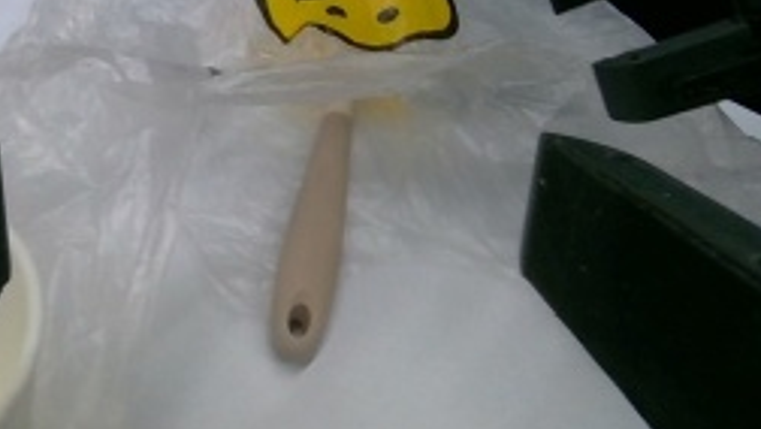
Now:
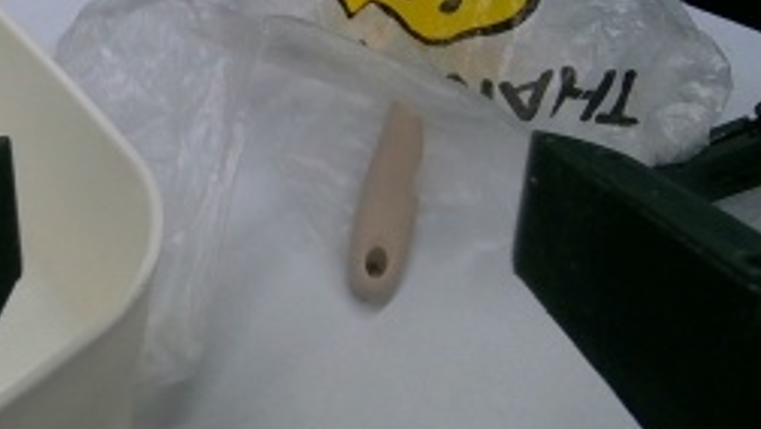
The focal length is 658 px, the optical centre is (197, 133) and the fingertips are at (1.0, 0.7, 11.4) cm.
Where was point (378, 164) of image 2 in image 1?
[302, 211]
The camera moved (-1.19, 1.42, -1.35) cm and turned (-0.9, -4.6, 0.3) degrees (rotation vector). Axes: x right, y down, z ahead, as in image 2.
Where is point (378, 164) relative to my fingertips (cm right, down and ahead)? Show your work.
Match in image 1: (302, 211)
Lens distortion: small
With the camera's turn undone = (302, 211) rotated by (0.9, 4.6, -0.3) degrees = (357, 201)
Shift in y = 201 - 164 = 37 px
Pixels from centre = 201 - 133 = 68 px
Depth = (focal length * move down - pixels from centre * move ahead) / shift = (658 * 1.42 - 68 * (-1.35)) / 37 = (934.36 - (-91.8)) / 37 = 1026.16 / 37 = 27.7 cm
Right of the camera = (x - centre x) * depth / focal length = (378 - 197) * 27.7 / 658 = 7.6 cm
Down from the camera = (y - centre y) * depth / focal length = (164 - 133) * 27.7 / 658 = 1.3 cm
From the fingertips = (right, down, depth) - fingertips = (7.6, 1.3, 27.7) - (1.0, 0.7, 11.4) = (6.6, 0.6, 16.3) cm
Would closing now pinch that exact spot? no
